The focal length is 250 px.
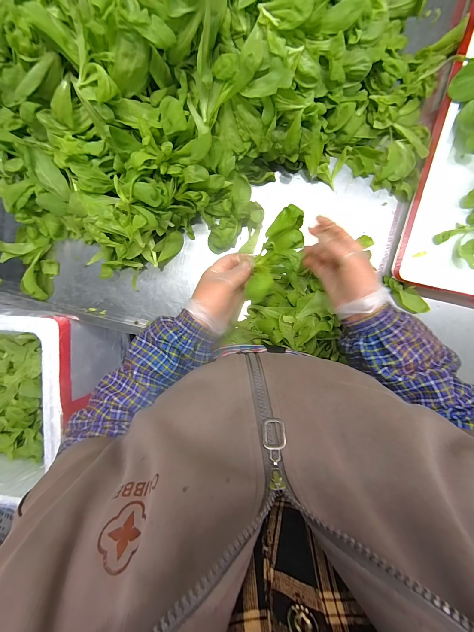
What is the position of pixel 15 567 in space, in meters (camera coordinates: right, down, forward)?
(-0.133, 0.151, 0.150)

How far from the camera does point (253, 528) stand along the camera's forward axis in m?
0.138

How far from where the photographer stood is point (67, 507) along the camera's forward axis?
0.590 feet

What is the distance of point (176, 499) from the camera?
0.165 m

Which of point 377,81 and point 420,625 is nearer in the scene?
point 420,625

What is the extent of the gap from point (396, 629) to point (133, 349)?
322 millimetres

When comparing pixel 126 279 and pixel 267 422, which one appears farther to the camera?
pixel 126 279

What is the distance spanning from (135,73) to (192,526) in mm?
480

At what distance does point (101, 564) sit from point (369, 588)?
0.506 feet

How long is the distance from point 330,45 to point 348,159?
0.164 m

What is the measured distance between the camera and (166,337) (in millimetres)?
315

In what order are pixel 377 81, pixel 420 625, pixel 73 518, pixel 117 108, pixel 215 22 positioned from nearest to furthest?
pixel 420 625 → pixel 73 518 → pixel 215 22 → pixel 117 108 → pixel 377 81

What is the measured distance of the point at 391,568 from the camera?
11.4 cm

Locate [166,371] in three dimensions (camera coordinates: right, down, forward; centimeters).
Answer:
(-9.2, 7.3, 32.6)

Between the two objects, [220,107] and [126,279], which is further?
[126,279]

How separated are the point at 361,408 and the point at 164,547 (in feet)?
0.543

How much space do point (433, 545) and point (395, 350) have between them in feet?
0.652

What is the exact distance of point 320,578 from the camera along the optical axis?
0.134 metres

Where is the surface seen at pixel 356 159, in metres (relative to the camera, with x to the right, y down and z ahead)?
(0.210, -0.275, 0.437)

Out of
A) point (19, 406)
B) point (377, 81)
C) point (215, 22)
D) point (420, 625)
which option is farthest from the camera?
point (19, 406)

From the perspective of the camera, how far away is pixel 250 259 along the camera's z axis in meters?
0.343

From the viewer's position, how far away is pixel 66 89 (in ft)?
1.142

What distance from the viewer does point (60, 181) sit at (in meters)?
0.408
